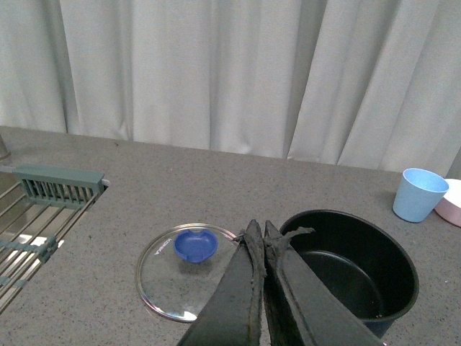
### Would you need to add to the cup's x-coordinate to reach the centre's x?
no

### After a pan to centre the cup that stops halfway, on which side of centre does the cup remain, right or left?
right

